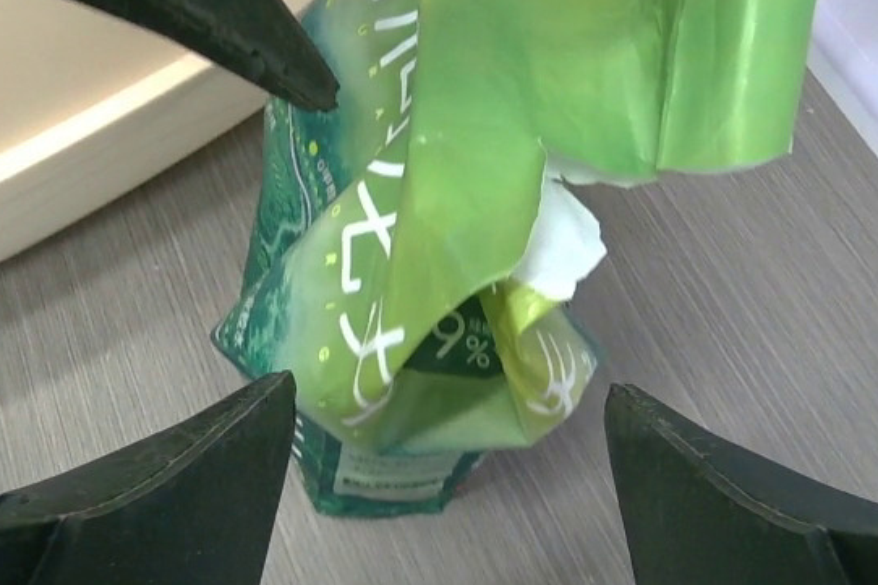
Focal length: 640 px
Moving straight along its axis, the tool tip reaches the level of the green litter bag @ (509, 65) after 2.4 in.
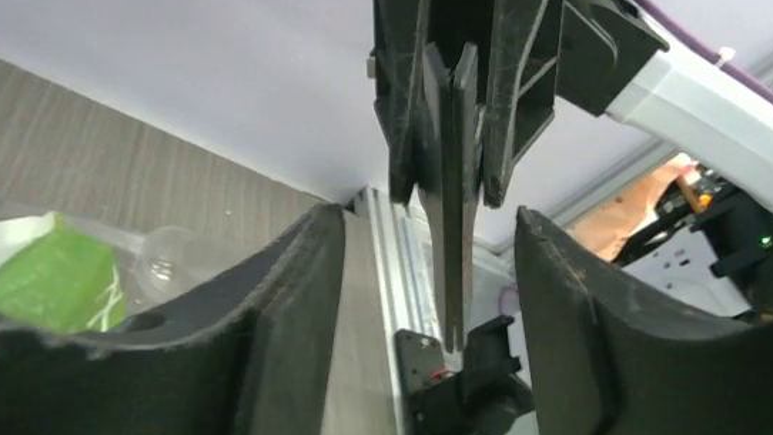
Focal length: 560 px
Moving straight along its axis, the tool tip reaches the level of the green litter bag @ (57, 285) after 0.4 in.
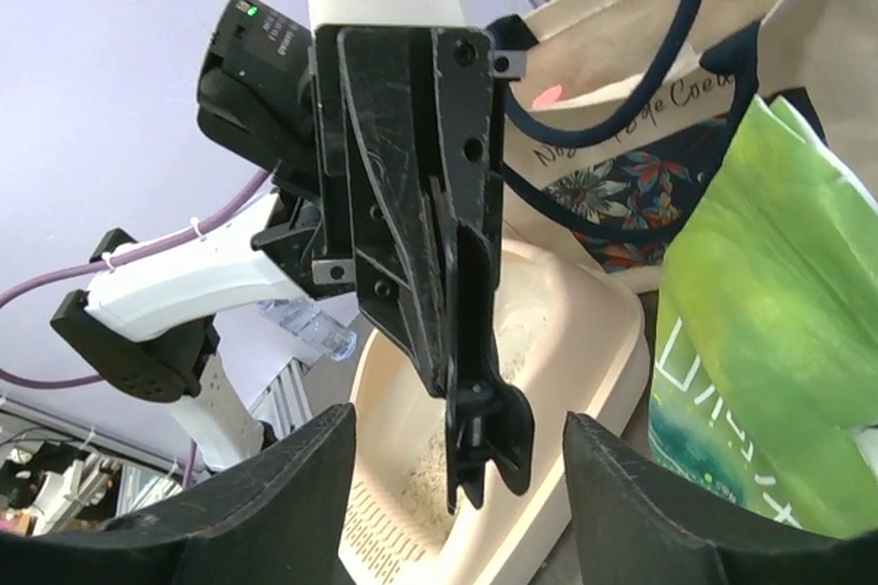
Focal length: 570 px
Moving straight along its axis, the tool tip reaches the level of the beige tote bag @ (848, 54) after 11.0 in.
